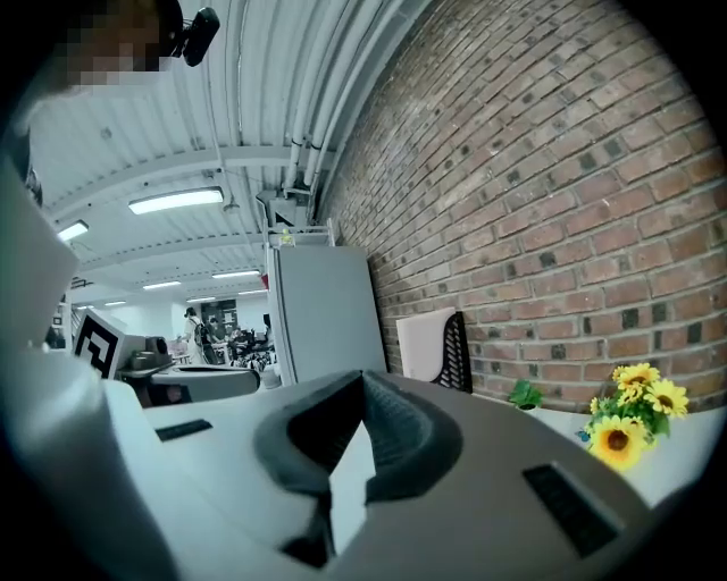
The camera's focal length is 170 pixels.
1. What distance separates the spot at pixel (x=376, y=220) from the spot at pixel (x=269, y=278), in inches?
About 26.1 inches.
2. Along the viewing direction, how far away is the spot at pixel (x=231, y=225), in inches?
About 94.4 inches.
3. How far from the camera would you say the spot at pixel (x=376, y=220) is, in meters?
About 0.965 meters.
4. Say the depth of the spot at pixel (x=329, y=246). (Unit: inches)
About 35.9 inches.
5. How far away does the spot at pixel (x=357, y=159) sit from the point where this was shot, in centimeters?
About 107.3 centimeters.
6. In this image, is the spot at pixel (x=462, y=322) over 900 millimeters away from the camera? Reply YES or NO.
NO.
